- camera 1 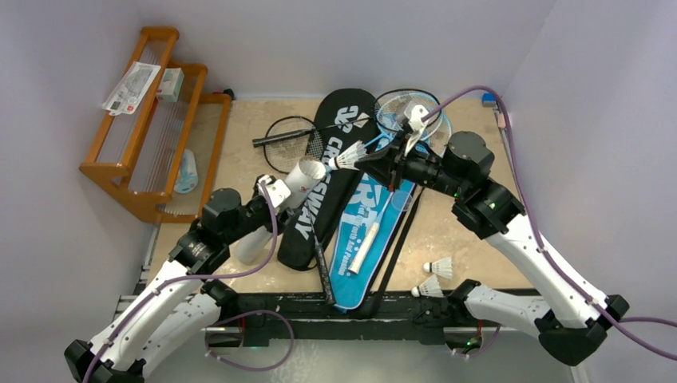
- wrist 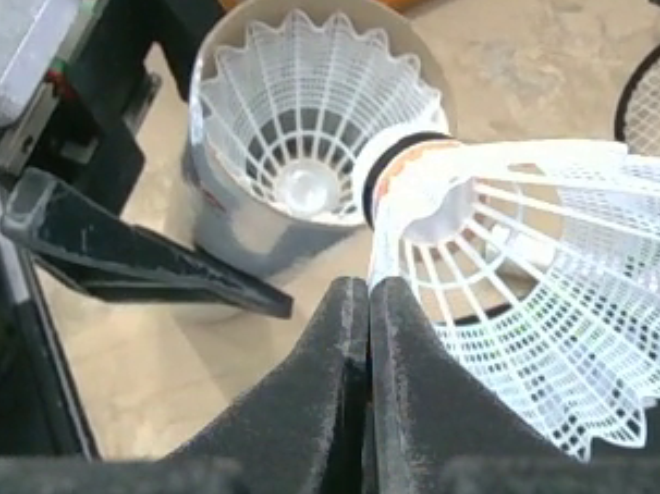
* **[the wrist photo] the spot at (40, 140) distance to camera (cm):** 31.5
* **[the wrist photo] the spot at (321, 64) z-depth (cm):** 24.8
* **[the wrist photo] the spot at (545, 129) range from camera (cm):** 63.2
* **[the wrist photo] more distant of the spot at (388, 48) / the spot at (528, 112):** spot at (528, 112)
